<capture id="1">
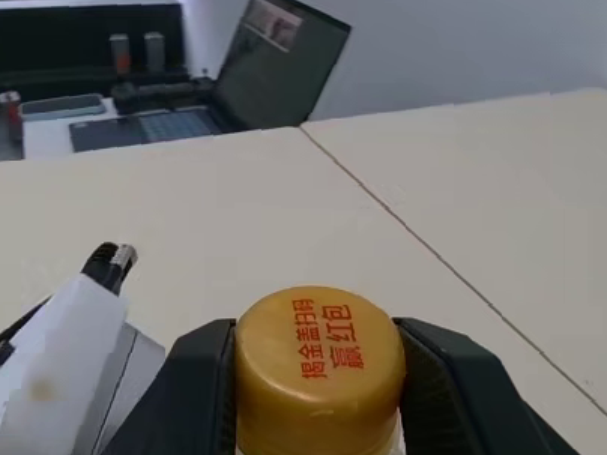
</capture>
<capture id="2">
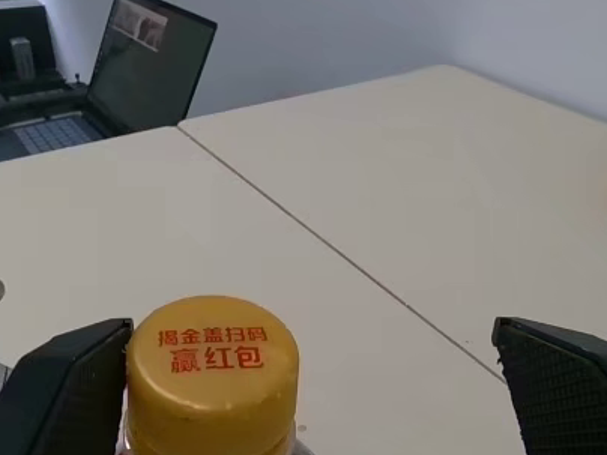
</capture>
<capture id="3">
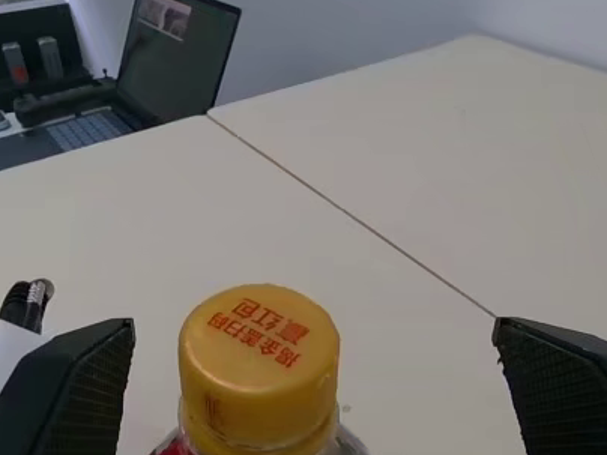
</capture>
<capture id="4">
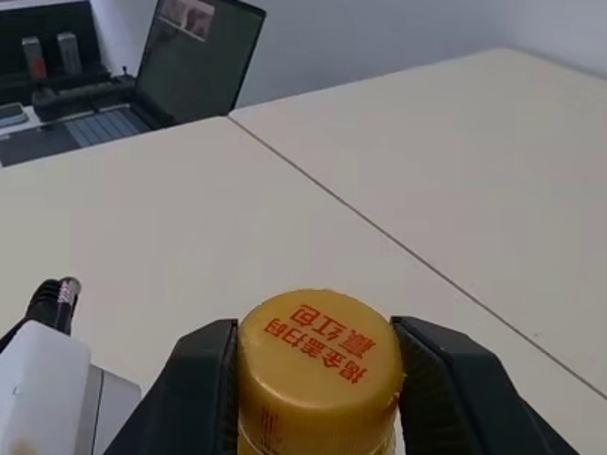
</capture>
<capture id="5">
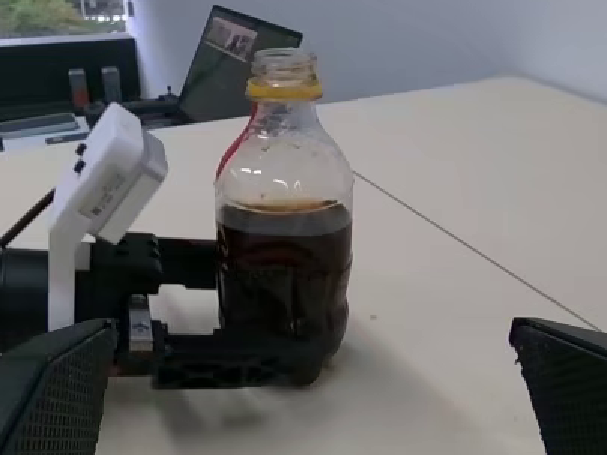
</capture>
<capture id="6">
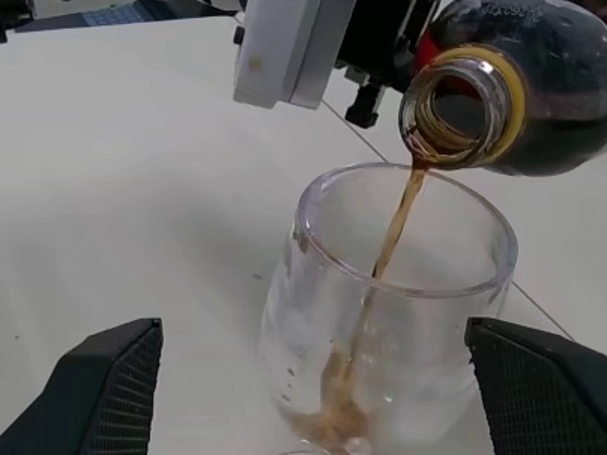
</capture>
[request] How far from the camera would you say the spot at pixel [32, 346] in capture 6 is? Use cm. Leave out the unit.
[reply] 31.4
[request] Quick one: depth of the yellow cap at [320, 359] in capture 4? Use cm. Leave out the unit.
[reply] 8.5
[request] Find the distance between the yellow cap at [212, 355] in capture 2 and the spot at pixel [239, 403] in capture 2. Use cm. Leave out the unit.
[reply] 1.0
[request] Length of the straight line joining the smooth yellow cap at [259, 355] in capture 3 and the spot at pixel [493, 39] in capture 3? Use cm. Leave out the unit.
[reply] 76.6
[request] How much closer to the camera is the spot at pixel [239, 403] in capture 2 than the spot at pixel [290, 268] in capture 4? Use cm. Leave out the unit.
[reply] 29.9
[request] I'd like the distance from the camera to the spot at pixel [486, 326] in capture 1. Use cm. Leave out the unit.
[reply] 34.7
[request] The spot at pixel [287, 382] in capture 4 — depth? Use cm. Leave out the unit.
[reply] 8.1
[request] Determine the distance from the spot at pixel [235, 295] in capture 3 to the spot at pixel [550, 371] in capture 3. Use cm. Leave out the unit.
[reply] 5.1
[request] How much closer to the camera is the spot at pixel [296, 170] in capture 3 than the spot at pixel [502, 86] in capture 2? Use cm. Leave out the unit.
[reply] 24.3
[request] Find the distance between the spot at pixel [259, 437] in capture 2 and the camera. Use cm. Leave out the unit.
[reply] 8.7
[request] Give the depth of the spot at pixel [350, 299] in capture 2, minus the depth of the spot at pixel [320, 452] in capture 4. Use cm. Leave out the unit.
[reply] 28.7
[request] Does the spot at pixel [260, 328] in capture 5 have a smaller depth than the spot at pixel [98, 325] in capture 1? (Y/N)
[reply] N
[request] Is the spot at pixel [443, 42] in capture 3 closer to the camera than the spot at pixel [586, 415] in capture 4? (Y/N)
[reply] N
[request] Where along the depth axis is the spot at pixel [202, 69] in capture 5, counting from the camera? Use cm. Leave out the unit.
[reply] 100.7
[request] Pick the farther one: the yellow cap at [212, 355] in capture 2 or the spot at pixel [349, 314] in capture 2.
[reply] spot at pixel [349, 314] in capture 2
